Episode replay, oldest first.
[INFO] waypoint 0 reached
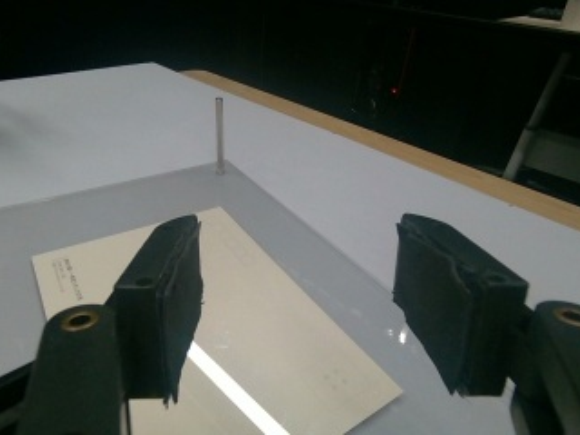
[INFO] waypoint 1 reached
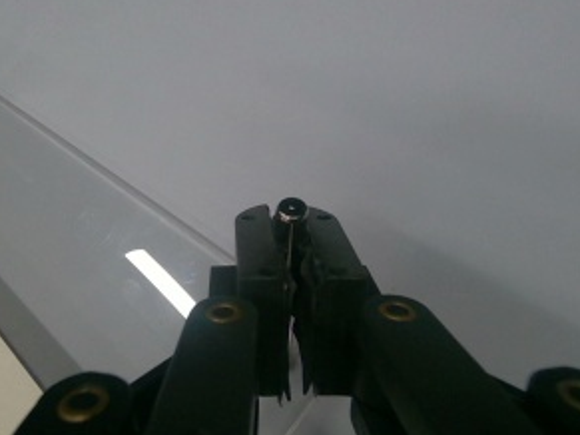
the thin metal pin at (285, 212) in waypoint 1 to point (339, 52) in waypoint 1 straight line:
10cm
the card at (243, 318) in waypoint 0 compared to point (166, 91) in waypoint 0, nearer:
The card at (243, 318) in waypoint 0
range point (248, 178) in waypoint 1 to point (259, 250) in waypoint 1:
8cm
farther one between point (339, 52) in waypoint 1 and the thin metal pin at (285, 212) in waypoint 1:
Point (339, 52) in waypoint 1
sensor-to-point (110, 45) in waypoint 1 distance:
21cm
